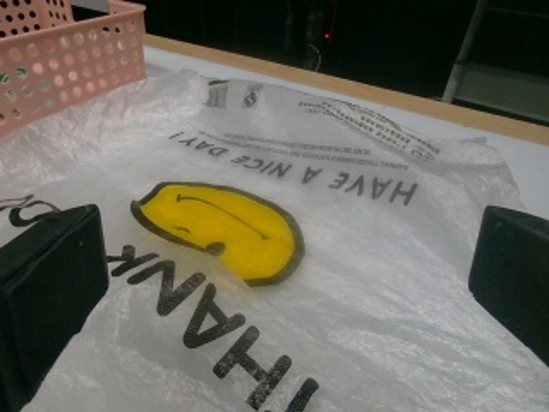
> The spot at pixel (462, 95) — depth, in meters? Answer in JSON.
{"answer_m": 1.50}
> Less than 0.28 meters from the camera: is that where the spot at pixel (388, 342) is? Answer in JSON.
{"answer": true}
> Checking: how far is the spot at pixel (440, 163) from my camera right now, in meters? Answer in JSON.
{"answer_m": 0.29}
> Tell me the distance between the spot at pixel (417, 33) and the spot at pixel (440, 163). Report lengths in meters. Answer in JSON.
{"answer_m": 1.48}
